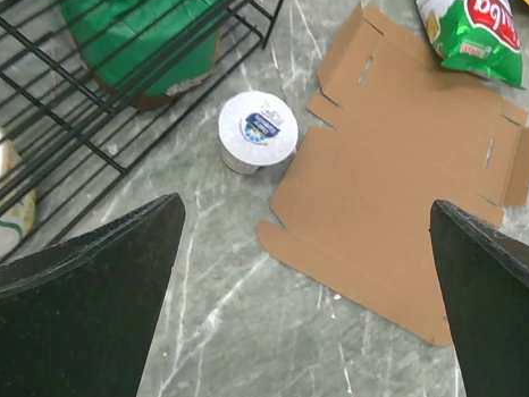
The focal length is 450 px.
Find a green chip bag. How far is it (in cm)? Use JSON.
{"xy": [463, 6], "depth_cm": 51.8}
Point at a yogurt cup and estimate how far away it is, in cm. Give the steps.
Location: (257, 123)
Edges: (240, 94), (269, 165)
Apparent span = sqrt((269 - 240)^2 + (165 - 94)^2) = 77 px
Real span ≈ 7.2 cm
Depth = focal length * real span / apparent span = 450 * 7.2 / 77 = 42.1 cm
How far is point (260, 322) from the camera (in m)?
0.406
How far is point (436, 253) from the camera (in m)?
0.141
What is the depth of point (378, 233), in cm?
48.0
